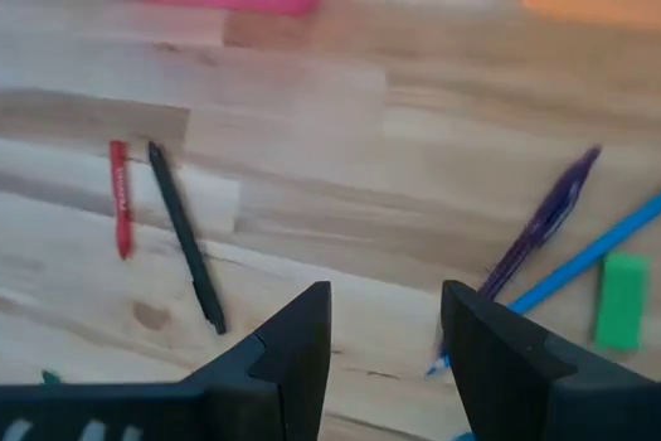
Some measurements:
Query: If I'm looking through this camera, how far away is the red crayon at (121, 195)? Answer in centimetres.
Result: 30.7 centimetres
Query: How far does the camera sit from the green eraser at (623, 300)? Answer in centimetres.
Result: 21.1 centimetres
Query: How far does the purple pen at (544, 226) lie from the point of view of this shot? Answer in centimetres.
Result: 22.3 centimetres
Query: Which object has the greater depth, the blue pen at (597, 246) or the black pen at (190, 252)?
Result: The black pen
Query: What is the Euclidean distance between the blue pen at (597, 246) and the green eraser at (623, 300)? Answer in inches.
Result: 1.2 inches
